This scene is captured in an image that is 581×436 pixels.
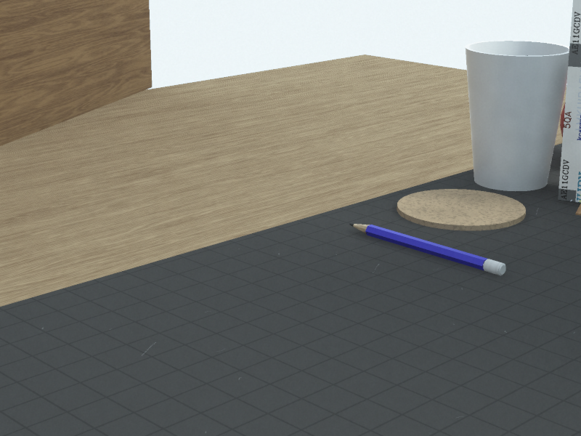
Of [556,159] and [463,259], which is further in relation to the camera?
[556,159]

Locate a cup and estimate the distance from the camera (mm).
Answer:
(515, 110), 886 mm

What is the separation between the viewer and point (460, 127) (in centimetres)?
520.9

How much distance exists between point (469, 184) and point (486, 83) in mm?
91

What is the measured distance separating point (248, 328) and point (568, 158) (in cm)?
35.1

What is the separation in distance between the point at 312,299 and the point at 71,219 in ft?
10.632

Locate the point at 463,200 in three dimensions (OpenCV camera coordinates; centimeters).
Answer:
(13.6, -1.3, 87.2)

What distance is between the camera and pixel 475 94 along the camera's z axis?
35.60 inches

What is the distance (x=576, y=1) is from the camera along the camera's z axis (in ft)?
2.741

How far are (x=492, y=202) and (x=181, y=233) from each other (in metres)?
2.858

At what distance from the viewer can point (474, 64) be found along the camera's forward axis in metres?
0.895

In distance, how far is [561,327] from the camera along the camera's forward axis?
2.102 ft

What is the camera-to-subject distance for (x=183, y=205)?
3.991m

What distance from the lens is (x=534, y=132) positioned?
0.894 metres

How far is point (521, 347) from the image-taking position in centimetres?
61.3

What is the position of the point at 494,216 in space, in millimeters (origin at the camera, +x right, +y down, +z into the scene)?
(152, -1, 834)

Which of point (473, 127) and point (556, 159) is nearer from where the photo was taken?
point (473, 127)
